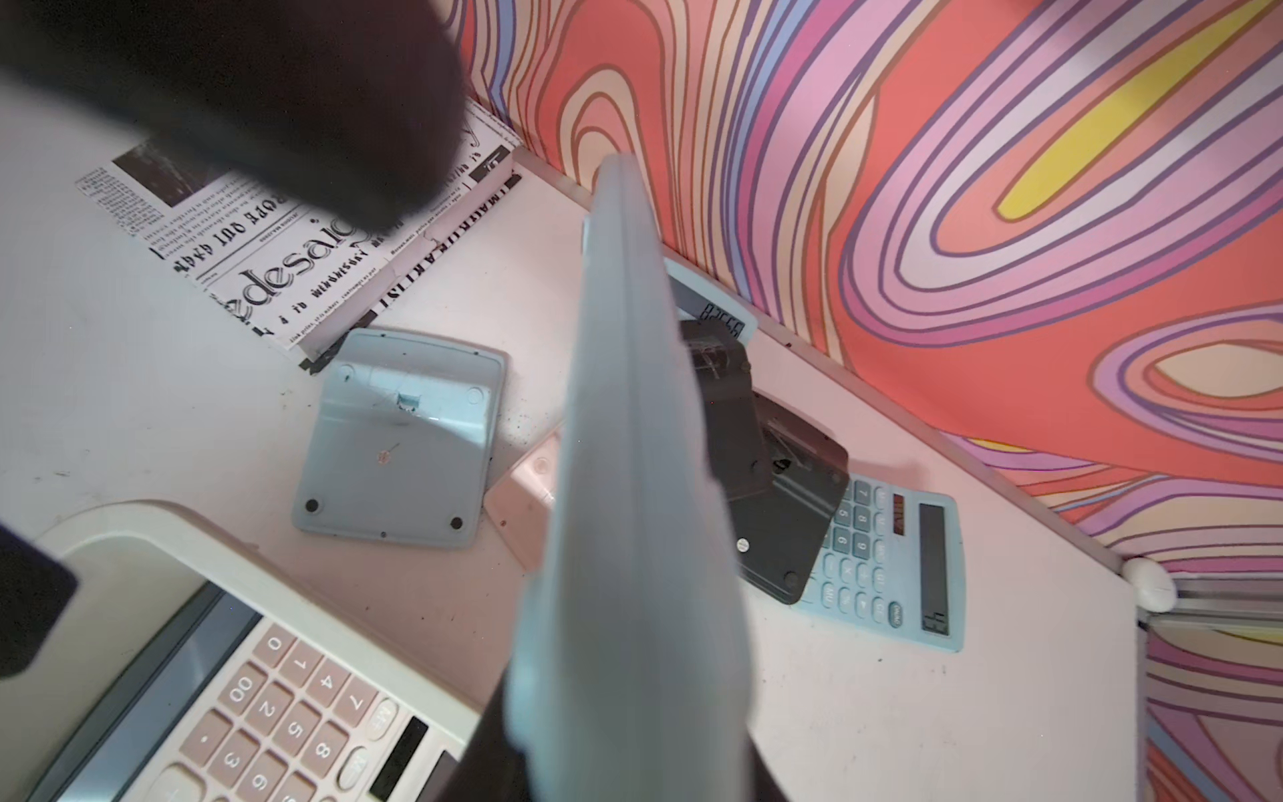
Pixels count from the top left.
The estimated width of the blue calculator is one hundred fifteen millimetres.
